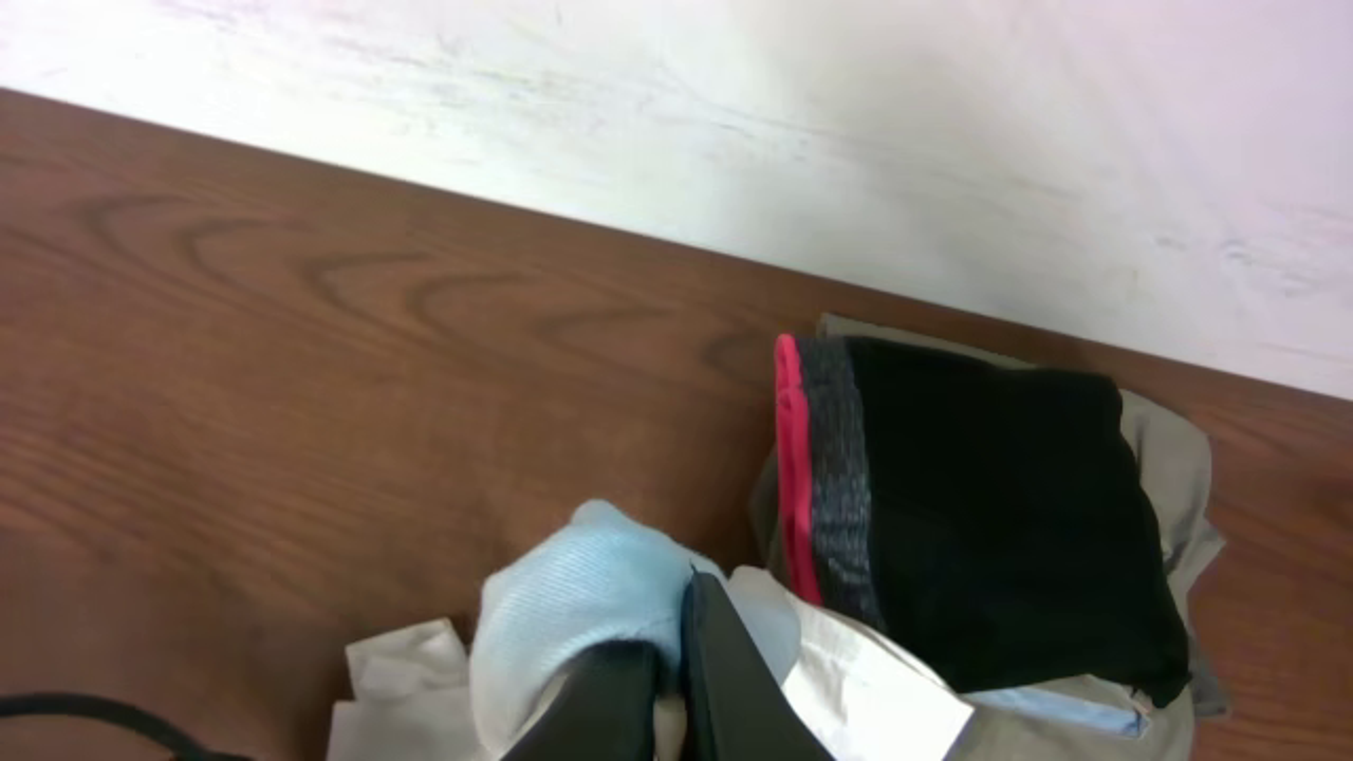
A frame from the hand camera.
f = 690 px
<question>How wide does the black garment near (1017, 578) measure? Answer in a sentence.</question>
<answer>The real width of the black garment near (1017, 578) is roughly 22 centimetres.</answer>
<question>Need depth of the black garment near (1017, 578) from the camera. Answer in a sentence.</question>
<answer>Along the camera's viewing axis, the black garment near (1017, 578) is 41 centimetres out.</answer>
